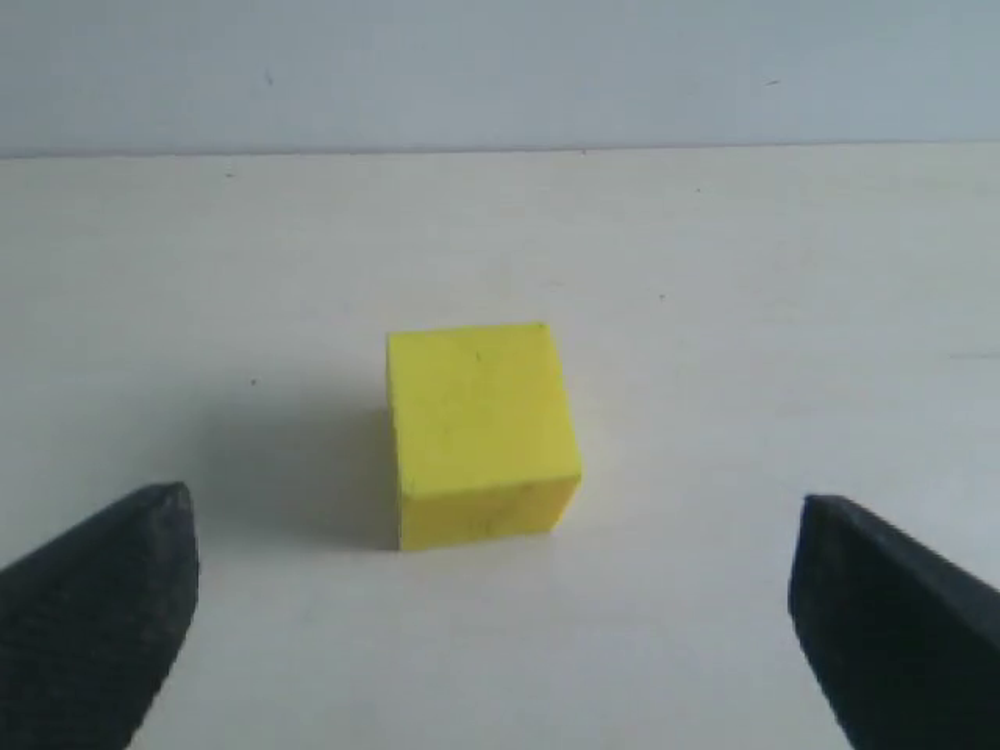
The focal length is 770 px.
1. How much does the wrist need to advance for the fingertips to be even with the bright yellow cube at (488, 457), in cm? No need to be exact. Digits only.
12
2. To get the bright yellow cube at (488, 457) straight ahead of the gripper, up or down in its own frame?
down
